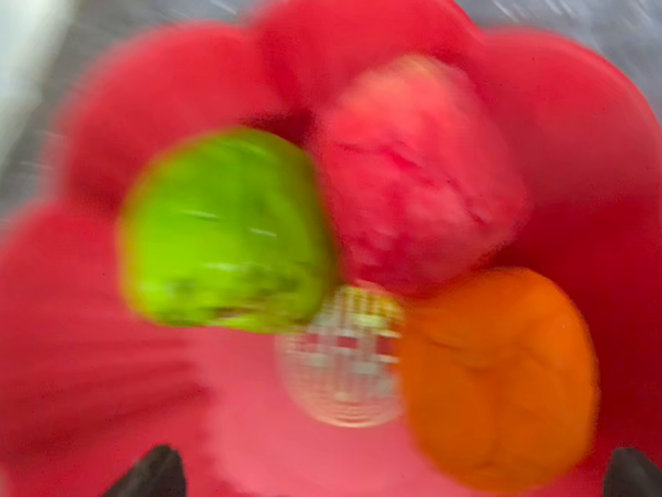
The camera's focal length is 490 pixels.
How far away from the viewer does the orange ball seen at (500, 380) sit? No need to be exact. Roughly 0.15 metres
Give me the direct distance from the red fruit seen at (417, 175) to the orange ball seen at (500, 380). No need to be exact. Roughly 0.06 metres
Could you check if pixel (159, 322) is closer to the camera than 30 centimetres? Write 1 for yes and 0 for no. 1
